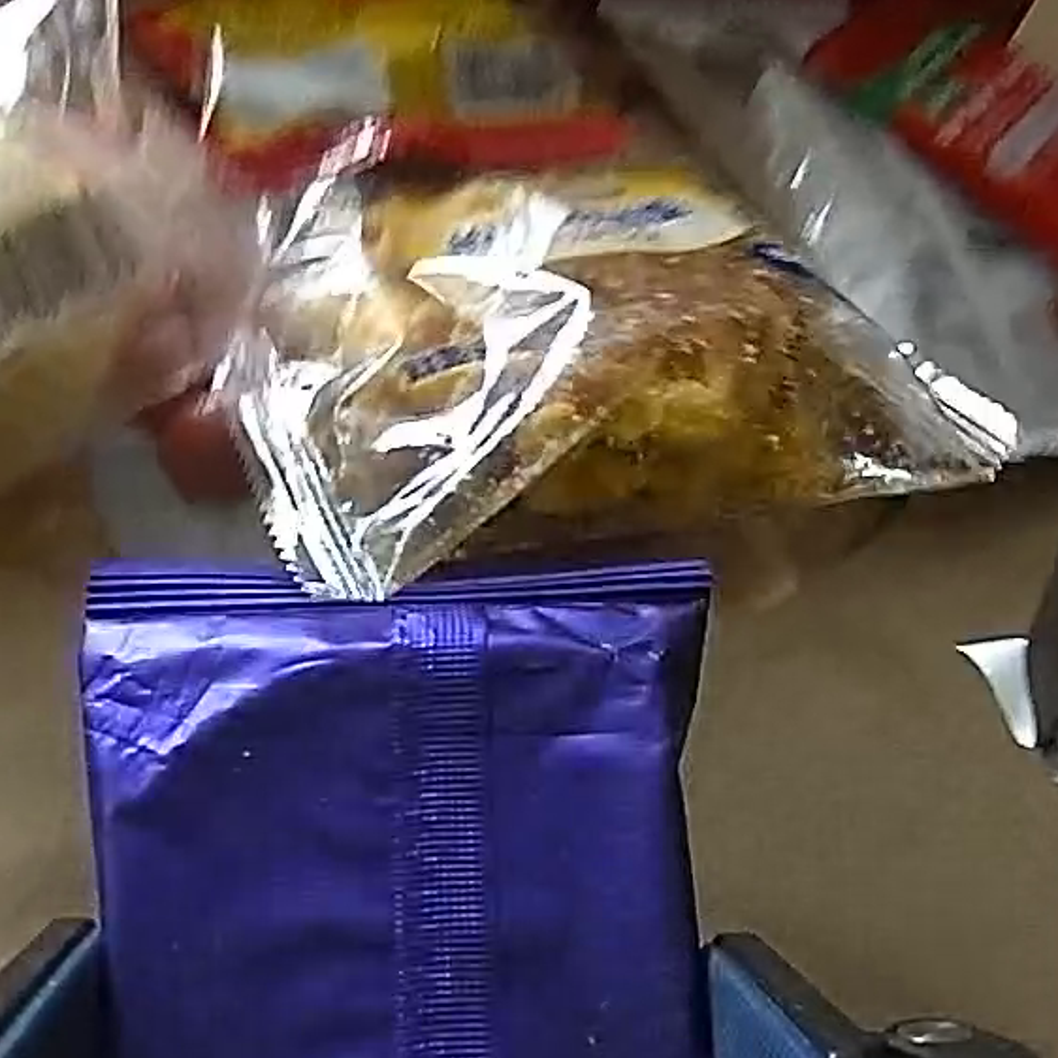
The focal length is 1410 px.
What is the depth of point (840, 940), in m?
0.21
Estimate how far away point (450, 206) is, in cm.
21.6
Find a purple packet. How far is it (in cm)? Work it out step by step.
Location: (401, 940)
Endpoints: (98, 955), (701, 955)
Size in pixels = 701 − 98 = 603 px
Physical size ≈ 6.2 cm
Depth = focal length × physical size / size in pixels = 1410 × 6.2 / 603 = 14.5 cm
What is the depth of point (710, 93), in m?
0.27
